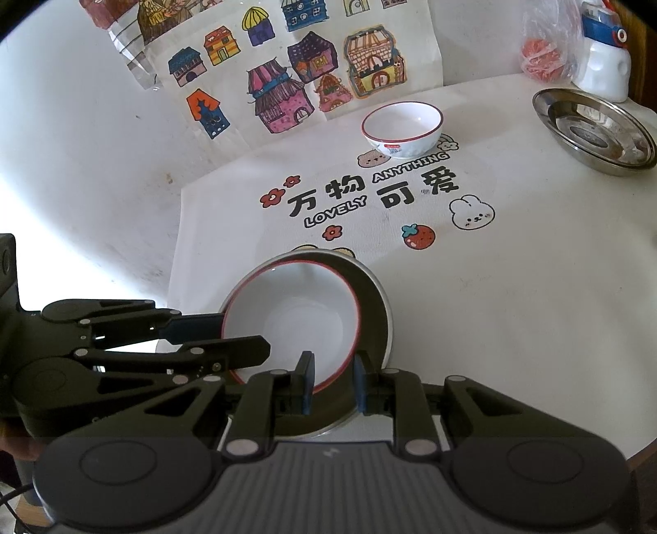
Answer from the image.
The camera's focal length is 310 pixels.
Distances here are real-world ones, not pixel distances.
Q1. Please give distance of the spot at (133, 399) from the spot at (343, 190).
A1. about 0.278 meters

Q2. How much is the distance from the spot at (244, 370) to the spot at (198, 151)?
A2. about 0.383 meters

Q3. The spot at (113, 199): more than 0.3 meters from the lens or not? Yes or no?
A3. yes

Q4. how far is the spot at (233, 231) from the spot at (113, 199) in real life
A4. about 0.303 meters

